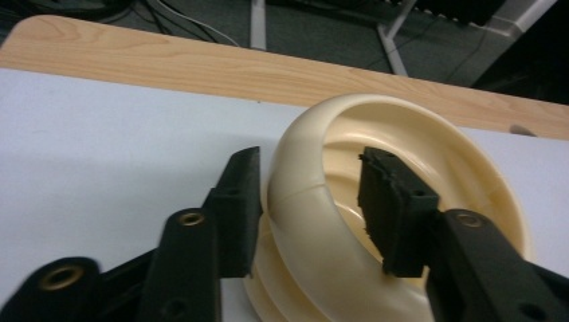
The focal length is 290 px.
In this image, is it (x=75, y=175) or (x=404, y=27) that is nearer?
(x=75, y=175)

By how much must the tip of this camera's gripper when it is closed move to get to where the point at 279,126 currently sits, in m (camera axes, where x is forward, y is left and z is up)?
(0.119, 0.013, 0.035)

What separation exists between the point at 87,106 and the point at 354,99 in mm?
176

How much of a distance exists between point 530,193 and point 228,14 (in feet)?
4.738

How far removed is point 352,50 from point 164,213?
1.548 m

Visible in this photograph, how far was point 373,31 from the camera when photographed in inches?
67.00

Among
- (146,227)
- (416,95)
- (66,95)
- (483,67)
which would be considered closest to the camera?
(146,227)

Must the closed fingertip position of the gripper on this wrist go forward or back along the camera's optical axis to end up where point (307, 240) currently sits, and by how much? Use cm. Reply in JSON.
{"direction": "back", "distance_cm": 3.6}

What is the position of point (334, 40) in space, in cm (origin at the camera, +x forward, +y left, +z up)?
(152.8, -26.4, 63.4)

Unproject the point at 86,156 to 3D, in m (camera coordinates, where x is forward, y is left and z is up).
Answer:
(0.174, 0.119, 0.003)

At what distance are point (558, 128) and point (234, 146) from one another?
462mm

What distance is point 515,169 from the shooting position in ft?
0.947

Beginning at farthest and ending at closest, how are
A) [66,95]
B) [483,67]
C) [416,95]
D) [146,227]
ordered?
[483,67] > [416,95] > [66,95] > [146,227]

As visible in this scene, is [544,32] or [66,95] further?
[544,32]

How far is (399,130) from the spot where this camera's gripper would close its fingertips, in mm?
60

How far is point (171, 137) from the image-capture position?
0.198 m

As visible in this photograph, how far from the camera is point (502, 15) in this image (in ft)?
7.044

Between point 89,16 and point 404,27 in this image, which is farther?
point 404,27

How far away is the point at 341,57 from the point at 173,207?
1.442 metres

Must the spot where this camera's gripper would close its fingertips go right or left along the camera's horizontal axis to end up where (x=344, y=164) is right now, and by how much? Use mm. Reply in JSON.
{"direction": "right", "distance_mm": 23}

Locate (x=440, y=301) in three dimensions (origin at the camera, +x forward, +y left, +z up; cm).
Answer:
(6.6, -3.6, -3.2)

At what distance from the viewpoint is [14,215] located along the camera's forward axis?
146 millimetres

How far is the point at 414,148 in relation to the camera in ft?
0.488

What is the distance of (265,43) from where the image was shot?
1.310 m

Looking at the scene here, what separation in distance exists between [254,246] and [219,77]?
0.224 metres

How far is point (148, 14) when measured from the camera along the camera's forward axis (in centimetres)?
124.5

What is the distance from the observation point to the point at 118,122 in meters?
0.193
